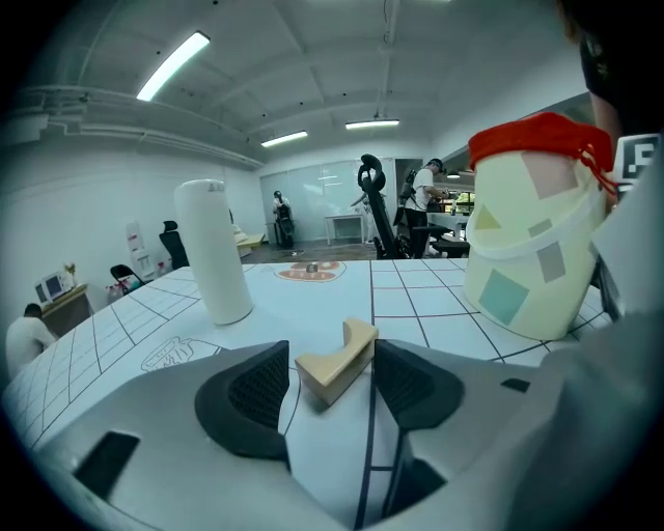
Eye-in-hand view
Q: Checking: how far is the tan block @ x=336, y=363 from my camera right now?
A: 3.5 inches
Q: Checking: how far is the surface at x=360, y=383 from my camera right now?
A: 3.9 inches
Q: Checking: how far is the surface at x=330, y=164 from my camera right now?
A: 168.5 inches
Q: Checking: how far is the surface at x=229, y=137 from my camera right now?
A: 120.8 inches
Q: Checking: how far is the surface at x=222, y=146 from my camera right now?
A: 115.1 inches
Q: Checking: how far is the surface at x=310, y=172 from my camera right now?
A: 175.1 inches
